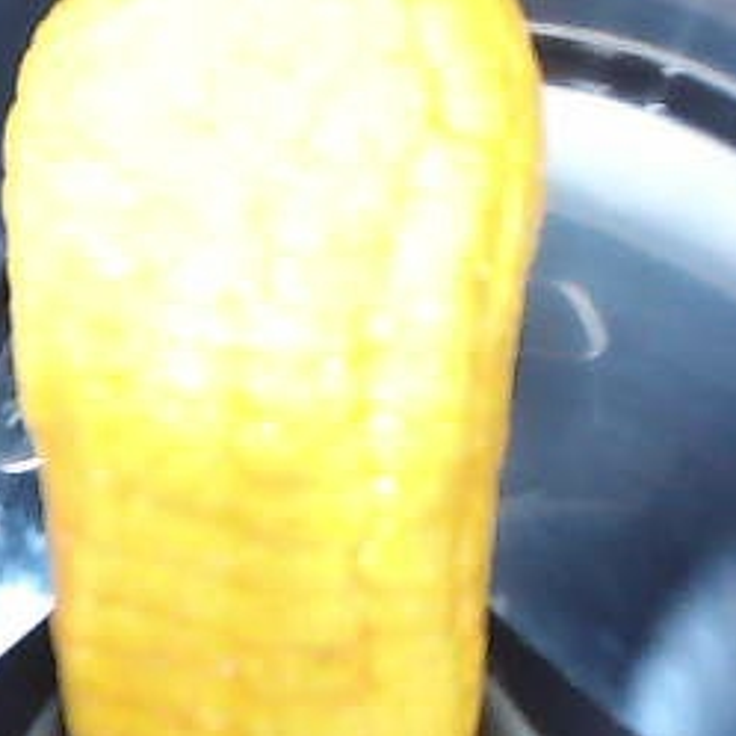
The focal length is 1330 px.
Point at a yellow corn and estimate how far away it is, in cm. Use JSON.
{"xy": [279, 468], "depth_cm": 9.1}
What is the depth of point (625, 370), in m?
0.18
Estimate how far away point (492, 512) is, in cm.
10.3
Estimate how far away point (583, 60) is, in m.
0.17
